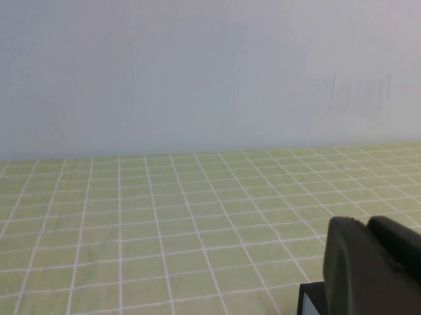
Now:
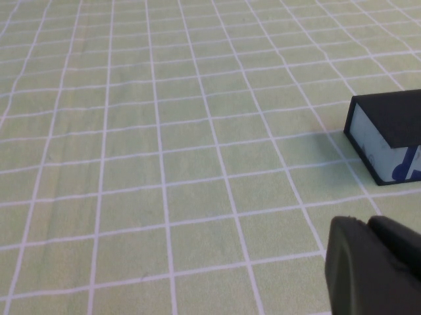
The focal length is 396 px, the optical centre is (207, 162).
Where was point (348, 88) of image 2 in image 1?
[299, 269]
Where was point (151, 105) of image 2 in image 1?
[116, 287]
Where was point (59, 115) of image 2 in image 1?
[24, 299]
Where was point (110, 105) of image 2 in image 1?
[75, 287]
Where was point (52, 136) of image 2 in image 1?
out of view
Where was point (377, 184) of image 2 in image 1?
out of view
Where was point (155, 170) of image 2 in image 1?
out of view
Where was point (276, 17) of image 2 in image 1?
[234, 196]
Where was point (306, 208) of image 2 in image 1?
out of view
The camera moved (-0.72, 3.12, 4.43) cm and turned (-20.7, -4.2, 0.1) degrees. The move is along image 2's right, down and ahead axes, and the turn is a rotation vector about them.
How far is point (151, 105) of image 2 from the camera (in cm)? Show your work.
In image 1: (116, 287)
Lens distortion: small
Corrected for the turn = (116, 287) rotated by (20.7, 4.2, -0.1) degrees = (150, 139)
Shift in y = 139 − 105 = 34 px
Pixels from centre = 139 − 162 = -23 px
Depth = (focal length × move down − pixels from centre × move ahead) / shift = (396 × 3.12 − (-23) × 4.43) / 34 = (1235.52 − (-101.89)) / 34 = 1337.41 / 34 = 39.3 cm
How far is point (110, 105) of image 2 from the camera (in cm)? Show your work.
In image 1: (75, 287)
Lens distortion: small
Corrected for the turn = (75, 287) rotated by (20.7, 4.2, -0.1) degrees = (112, 139)
Shift in y = 139 − 105 = 34 px
Pixels from centre = 139 − 162 = -23 px
Depth = (focal length × move down − pixels from centre × move ahead) / shift = (396 × 3.12 − (-23) × 4.43) / 34 = (1235.52 − (-101.89)) / 34 = 1337.41 / 34 = 39.3 cm
